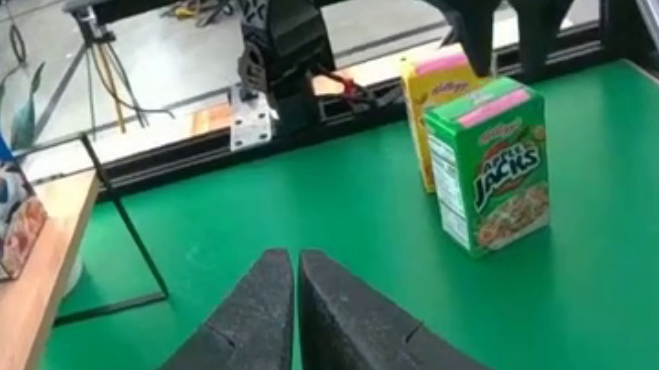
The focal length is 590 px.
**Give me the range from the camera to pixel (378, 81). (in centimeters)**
Roughly 75 centimeters.

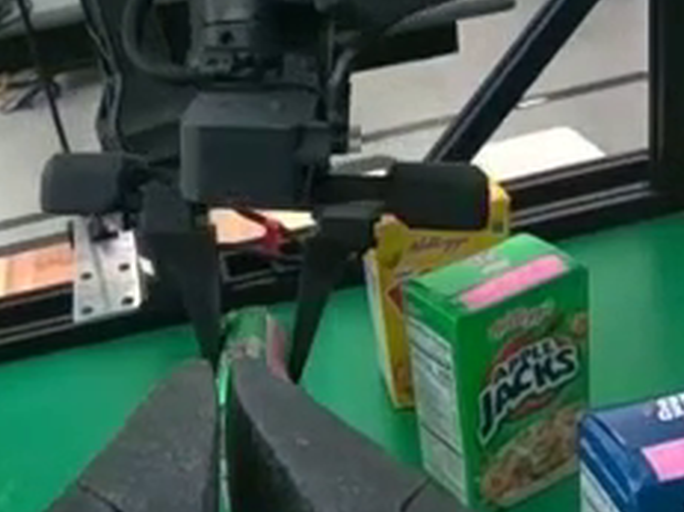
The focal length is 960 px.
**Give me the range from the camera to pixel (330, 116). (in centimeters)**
Roughly 40 centimeters.

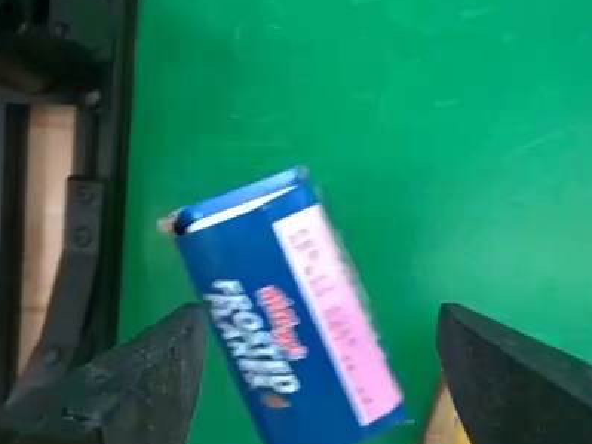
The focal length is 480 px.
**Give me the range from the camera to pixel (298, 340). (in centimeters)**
Roughly 14 centimeters.

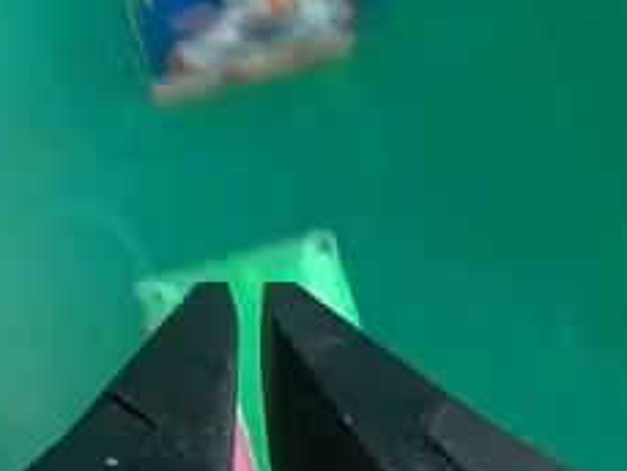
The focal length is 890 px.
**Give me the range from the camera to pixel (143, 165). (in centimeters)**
Roughly 30 centimeters.

